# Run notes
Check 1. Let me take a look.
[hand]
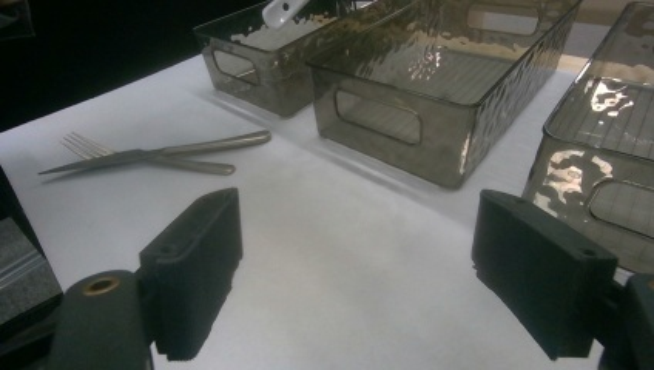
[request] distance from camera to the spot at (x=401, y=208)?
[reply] Around 25.7 centimetres.
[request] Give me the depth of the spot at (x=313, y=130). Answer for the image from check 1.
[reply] Around 34.9 centimetres.
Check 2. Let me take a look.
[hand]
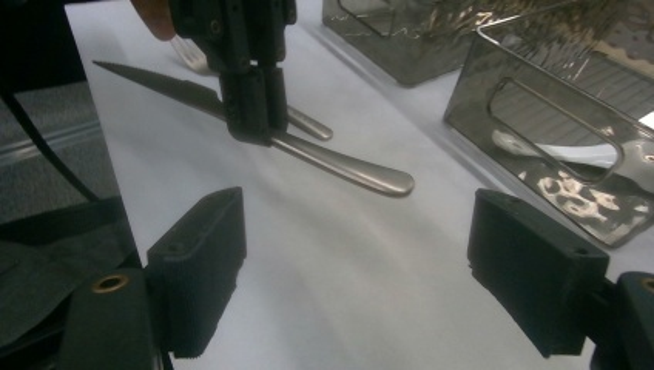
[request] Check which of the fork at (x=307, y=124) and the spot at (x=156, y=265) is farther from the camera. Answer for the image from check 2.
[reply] The fork at (x=307, y=124).
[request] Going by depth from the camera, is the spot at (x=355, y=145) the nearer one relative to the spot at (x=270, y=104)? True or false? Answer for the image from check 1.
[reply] True.
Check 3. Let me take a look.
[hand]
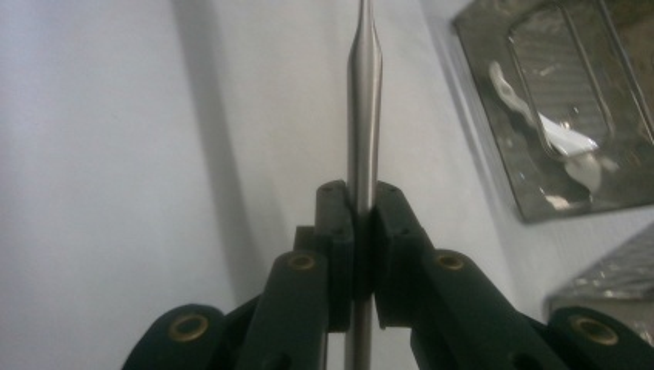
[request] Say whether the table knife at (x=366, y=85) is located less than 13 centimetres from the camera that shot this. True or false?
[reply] True.
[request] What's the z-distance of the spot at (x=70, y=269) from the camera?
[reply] Around 9.8 centimetres.
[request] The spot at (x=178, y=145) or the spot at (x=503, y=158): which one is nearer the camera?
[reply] The spot at (x=178, y=145).
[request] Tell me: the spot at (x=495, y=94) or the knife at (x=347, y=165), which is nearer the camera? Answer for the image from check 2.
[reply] The knife at (x=347, y=165).
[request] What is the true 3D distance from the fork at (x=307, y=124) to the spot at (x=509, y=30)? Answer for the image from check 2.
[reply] Around 16.7 centimetres.
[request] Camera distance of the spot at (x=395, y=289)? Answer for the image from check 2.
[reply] Around 18.5 centimetres.
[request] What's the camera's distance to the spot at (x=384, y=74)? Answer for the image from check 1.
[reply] Around 39.0 centimetres.
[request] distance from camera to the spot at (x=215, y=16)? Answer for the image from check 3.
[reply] Around 14.3 centimetres.
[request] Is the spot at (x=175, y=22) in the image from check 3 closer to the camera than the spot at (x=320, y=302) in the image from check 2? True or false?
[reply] True.
